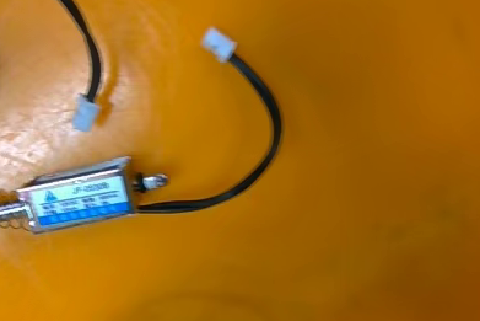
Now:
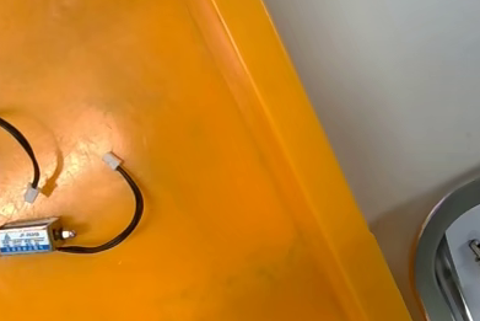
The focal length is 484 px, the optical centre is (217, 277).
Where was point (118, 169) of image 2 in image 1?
[232, 59]
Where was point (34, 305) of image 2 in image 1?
[94, 307]
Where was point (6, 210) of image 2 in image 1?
[36, 154]
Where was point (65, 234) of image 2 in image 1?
[149, 182]
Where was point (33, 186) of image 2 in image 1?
[89, 98]
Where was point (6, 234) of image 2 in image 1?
[48, 191]
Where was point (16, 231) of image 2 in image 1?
[66, 185]
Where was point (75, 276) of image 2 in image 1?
[158, 252]
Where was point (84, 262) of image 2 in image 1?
[171, 228]
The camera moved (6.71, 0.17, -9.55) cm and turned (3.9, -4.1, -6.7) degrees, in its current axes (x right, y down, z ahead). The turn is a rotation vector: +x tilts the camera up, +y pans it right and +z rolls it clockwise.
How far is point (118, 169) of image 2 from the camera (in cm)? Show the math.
Match in image 1: (232, 59)
Lens distortion: small
Without the rotation = (232, 59) rotated by (-3.9, 4.1, 6.7) degrees = (289, 101)
Parallax in x = 289 − 118 = 171 px
Pixels from centre = 289 − 217 = 72 px
Depth = (focal length × move right − pixels from centre × move ahead) ÷ parallax = (484 × 6.71 − 72 × (-9.55)) ÷ 171 = (3247.64 − (-687.6)) ÷ 171 = 3935.24 ÷ 171 = 23.0 cm
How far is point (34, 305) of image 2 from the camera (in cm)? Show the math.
Match in image 1: (94, 307)
Lens distortion: small
Without the rotation = (94, 307) rotated by (-3.9, 4.1, 6.7) degrees = (125, 327)
Parallax in x = 125 − 34 = 91 px
Pixels from centre = 125 − 217 = -92 px
Depth = (focal length × move right − pixels from centre × move ahead) ÷ parallax = (484 × 6.71 − (-92) × (-9.55)) ÷ 91 = (3247.64 − 878.6) ÷ 91 = 2369.04 ÷ 91 = 26.0 cm
